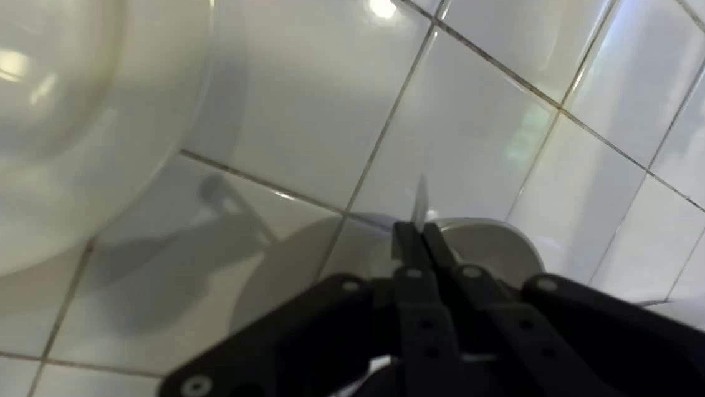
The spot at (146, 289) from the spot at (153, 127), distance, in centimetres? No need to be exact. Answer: 8 centimetres
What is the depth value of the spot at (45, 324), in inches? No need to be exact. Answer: 8 inches
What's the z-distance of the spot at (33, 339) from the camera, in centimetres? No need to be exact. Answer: 20 centimetres
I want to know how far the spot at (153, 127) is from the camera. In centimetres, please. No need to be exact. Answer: 18 centimetres
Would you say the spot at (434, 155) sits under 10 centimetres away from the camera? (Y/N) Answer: N
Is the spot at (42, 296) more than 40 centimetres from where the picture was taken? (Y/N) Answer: N
